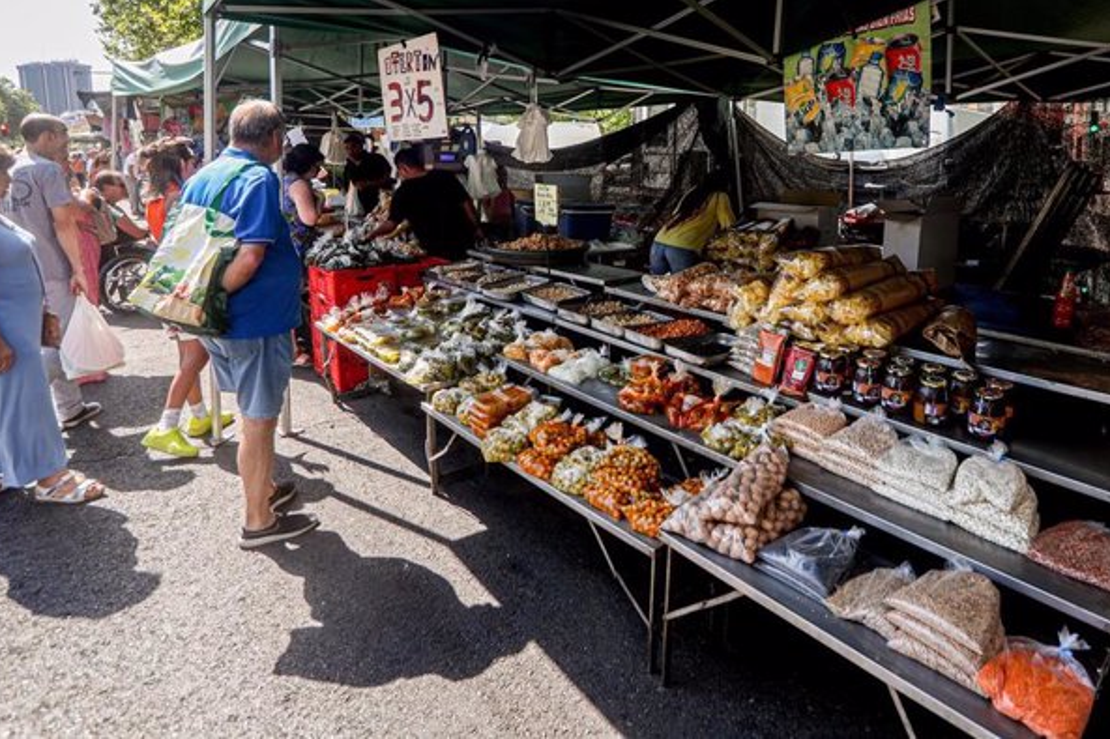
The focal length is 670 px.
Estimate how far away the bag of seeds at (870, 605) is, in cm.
220.3
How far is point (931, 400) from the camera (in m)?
2.674
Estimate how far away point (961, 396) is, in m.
2.668
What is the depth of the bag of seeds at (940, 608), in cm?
202.7
